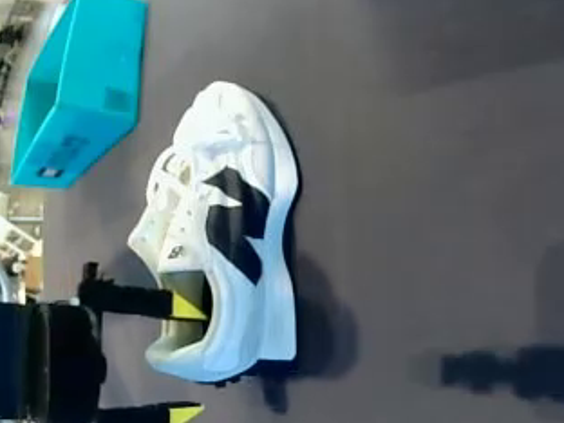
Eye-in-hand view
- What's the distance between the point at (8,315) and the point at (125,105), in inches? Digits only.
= 18.5
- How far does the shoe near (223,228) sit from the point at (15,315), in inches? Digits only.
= 6.5
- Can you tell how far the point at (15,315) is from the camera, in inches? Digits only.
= 6.7
